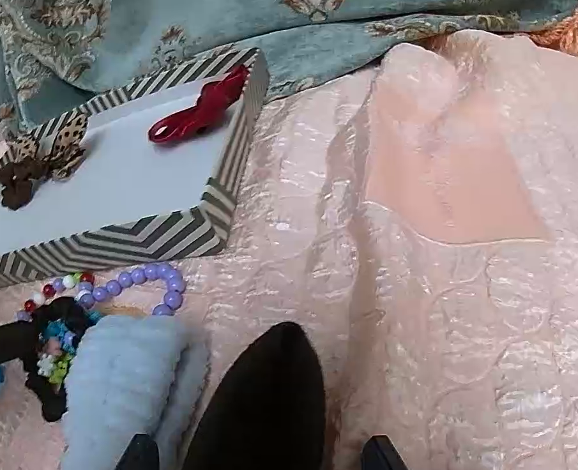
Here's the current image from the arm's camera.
Which object has the greater depth, the spot at pixel column 271, row 178 or the spot at pixel column 14, row 145? Answer: the spot at pixel column 14, row 145
Depth ordering question: the spot at pixel column 386, row 262 in front of the spot at pixel column 60, row 270 relative to the camera? Answer: yes
Checking: how far is the spot at pixel column 14, row 145 from the spot at pixel column 436, row 248? Answer: 46.1 cm
in the picture how much farther away the spot at pixel column 436, row 248 is than the spot at pixel column 464, row 318 Answer: 2.9 cm
So how far away from us is the spot at pixel column 133, row 272 in this picture? Answer: 21.9 cm
